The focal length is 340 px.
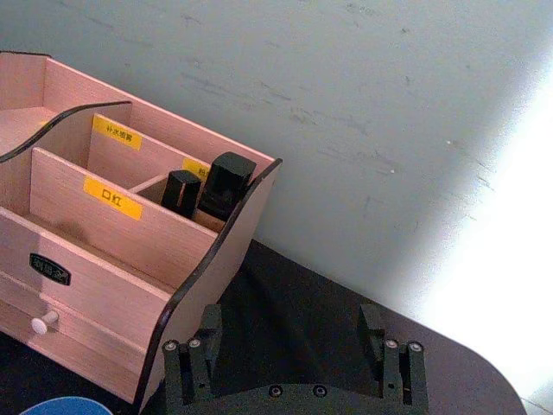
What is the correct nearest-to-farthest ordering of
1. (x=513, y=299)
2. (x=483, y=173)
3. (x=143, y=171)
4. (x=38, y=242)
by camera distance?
(x=38, y=242) < (x=143, y=171) < (x=483, y=173) < (x=513, y=299)

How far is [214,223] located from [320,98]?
7.86 inches

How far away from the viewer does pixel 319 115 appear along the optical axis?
1.249ft

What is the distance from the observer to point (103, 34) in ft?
1.37

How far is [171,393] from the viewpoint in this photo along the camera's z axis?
117 millimetres

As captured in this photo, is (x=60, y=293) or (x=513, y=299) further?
(x=513, y=299)

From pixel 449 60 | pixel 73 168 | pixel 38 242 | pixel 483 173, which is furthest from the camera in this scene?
pixel 483 173

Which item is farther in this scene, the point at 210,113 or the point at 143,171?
the point at 210,113

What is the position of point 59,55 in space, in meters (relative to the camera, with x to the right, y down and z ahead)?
(-0.285, -0.201, 0.447)

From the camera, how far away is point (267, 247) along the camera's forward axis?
0.43 m

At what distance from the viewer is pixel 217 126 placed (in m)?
0.42

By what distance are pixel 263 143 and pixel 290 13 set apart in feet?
0.46

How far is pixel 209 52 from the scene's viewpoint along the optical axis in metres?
0.39

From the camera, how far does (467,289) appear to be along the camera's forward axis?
1.342ft

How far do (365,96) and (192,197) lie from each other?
21.7 centimetres

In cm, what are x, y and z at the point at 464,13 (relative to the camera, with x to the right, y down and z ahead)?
(17.7, -18.1, 31.3)

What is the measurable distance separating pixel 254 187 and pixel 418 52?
0.730ft

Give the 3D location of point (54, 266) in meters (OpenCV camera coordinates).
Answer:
(-0.135, 0.036, 0.207)

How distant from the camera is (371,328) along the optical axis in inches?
5.73

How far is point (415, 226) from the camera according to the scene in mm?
398

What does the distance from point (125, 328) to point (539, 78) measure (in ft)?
1.34

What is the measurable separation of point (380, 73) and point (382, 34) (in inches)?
1.47

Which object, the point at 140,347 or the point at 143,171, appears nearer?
the point at 140,347
